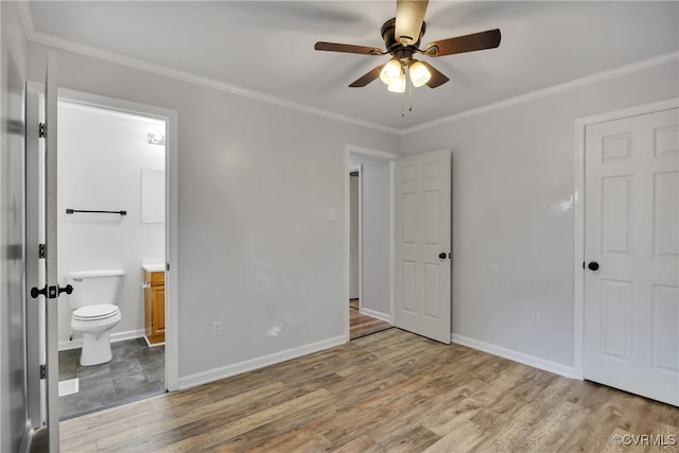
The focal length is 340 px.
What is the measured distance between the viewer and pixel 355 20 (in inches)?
74.8

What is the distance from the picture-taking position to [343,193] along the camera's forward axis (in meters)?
3.55

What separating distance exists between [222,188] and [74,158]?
5.94 feet

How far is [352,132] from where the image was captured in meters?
3.66

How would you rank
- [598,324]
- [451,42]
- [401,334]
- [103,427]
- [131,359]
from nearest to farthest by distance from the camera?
1. [451,42]
2. [103,427]
3. [598,324]
4. [131,359]
5. [401,334]

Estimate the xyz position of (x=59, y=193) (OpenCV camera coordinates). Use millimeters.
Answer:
(-2746, -323, 3350)

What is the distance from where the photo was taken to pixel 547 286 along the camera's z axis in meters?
2.89

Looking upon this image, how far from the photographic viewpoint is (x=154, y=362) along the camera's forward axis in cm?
306

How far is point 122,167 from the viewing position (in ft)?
11.9

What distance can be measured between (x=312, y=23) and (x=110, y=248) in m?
3.08

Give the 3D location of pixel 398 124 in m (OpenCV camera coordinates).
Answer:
(0.67, -1.16, 3.87)

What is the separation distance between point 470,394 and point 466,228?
62.8 inches

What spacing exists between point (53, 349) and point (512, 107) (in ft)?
12.0

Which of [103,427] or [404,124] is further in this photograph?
[404,124]

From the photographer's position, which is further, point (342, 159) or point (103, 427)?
point (342, 159)

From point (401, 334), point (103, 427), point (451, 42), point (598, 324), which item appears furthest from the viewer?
point (401, 334)

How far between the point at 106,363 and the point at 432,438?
9.18ft

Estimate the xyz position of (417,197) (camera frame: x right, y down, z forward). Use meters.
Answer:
(0.87, -0.32, 3.79)

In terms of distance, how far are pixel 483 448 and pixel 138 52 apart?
10.5ft

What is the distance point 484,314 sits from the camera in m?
3.33

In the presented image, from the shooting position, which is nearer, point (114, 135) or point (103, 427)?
point (103, 427)

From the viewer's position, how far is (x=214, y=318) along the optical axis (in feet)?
8.98

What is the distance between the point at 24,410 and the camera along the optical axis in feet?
6.16
